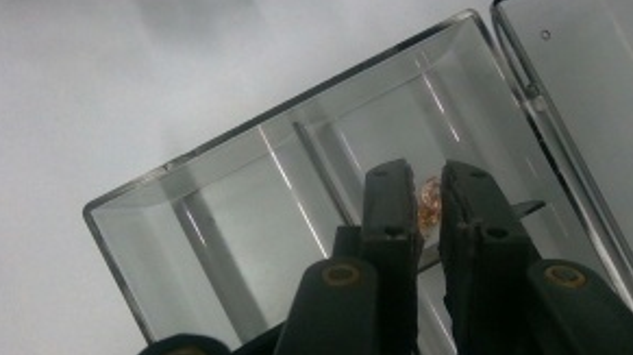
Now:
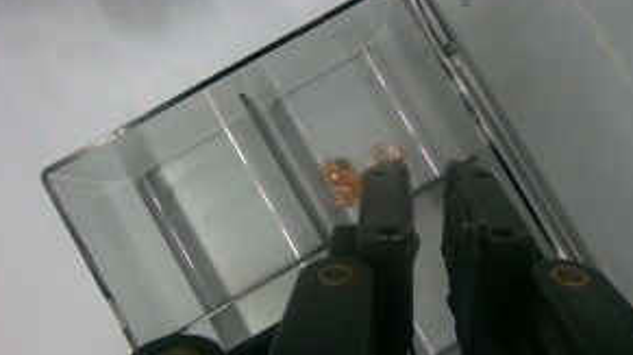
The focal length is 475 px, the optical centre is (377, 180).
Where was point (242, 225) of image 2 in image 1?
[285, 256]
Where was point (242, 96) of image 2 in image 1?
[295, 125]
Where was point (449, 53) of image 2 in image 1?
[530, 95]
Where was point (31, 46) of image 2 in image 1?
[67, 53]
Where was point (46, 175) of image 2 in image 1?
[88, 211]
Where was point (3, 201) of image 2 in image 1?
[34, 218]
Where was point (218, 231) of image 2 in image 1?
[259, 261]
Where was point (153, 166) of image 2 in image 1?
[193, 190]
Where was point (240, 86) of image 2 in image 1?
[294, 116]
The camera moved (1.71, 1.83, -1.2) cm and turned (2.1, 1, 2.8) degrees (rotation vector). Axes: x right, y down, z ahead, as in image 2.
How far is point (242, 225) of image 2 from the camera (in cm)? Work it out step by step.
In image 1: (285, 256)
Lens distortion: small
Without the rotation = (285, 256) rotated by (-2.1, -1, -2.8) degrees = (280, 279)
Shift in y = 279 − 225 = 54 px
Pixels from centre = 279 − 180 = 99 px
Depth = (focal length × move down − pixels from centre × move ahead) / shift = (475 × 1.83 − 99 × (-1.2)) / 54 = (869.25 − (-118.8)) / 54 = 988.05 / 54 = 18.3 cm
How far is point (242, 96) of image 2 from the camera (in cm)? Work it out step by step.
In image 1: (295, 125)
Lens distortion: small
Without the rotation = (295, 125) rotated by (-2.1, -1, -2.8) degrees = (285, 147)
Shift in y = 147 − 96 = 51 px
Pixels from centre = 147 − 180 = -33 px
Depth = (focal length × move down − pixels from centre × move ahead) / shift = (475 × 1.83 − (-33) × (-1.2)) / 51 = (869.25 − 39.6) / 51 = 829.65 / 51 = 16.3 cm
